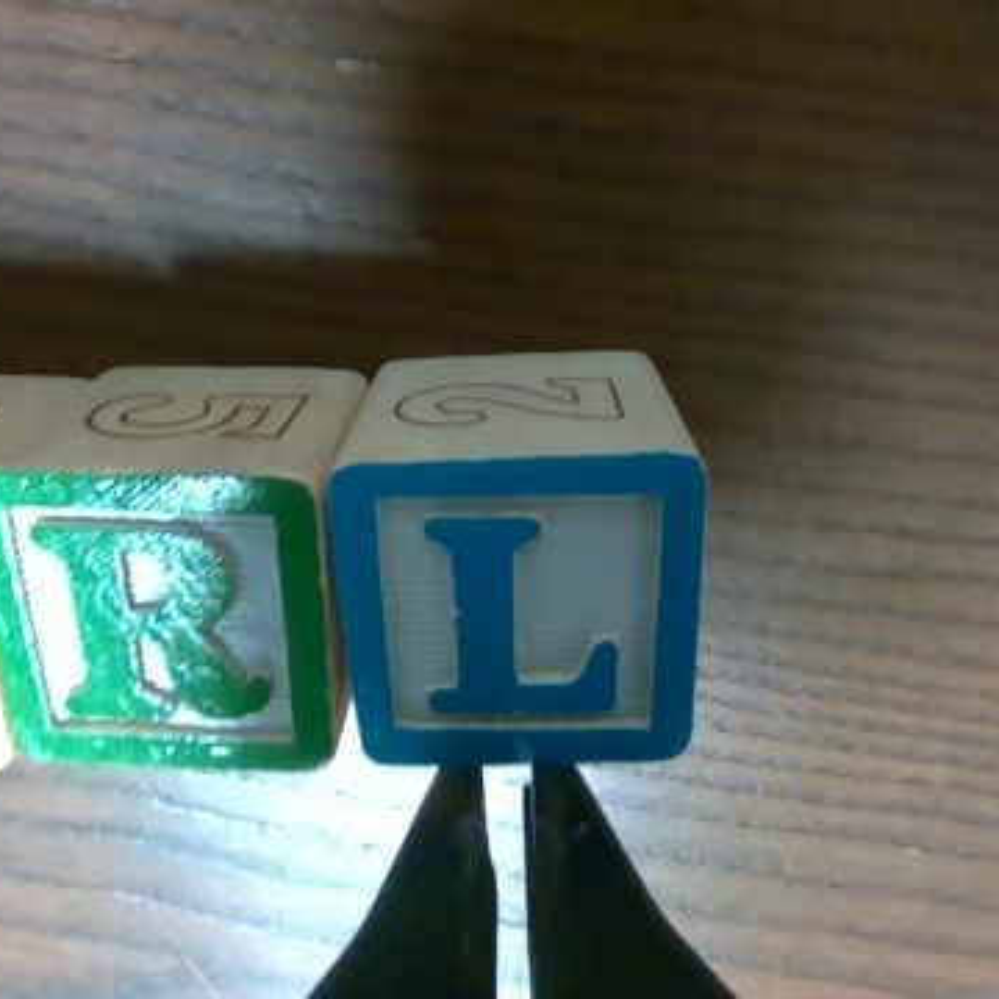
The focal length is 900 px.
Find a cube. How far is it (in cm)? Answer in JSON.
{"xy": [520, 481], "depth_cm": 7.1}
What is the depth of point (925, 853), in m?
0.124
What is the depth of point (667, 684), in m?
0.077
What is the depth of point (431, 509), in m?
0.072
